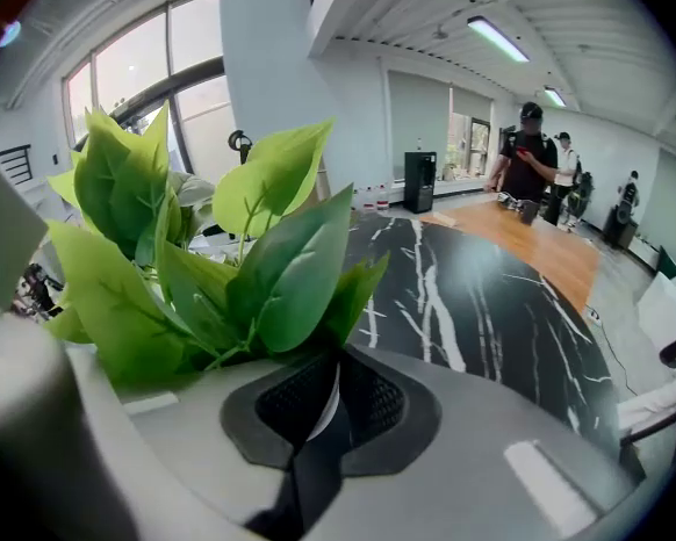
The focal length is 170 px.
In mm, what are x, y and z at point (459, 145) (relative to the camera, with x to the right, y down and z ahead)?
(2953, -3002, 3133)

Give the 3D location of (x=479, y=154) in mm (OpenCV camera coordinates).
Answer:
(3834, -3090, 3379)

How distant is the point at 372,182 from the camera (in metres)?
2.854

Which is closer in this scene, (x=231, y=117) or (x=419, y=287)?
(x=419, y=287)

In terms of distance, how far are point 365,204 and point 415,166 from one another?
107.8cm

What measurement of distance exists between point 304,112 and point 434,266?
2.882m

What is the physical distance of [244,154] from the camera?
3.665ft

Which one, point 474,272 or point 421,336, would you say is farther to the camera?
point 474,272

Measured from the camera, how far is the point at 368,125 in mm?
2290

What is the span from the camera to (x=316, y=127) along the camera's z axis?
113 mm

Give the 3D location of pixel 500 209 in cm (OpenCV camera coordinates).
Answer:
(128.2, -46.7, 103.3)

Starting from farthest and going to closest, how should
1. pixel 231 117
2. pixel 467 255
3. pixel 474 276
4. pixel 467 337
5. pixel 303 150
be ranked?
pixel 231 117, pixel 467 255, pixel 474 276, pixel 467 337, pixel 303 150

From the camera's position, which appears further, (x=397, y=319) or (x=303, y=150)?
(x=397, y=319)

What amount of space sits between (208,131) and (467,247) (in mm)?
3458

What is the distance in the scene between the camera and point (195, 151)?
196.5cm

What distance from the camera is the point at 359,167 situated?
263.7 cm

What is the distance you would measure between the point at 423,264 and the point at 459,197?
4.351m

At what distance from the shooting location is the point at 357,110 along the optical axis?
210.8 cm

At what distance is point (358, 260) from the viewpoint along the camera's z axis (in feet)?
1.072

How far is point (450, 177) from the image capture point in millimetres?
3270

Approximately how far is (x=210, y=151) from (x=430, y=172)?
3636mm

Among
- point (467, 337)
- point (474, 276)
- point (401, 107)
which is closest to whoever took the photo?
point (467, 337)

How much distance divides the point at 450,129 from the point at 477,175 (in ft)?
5.397
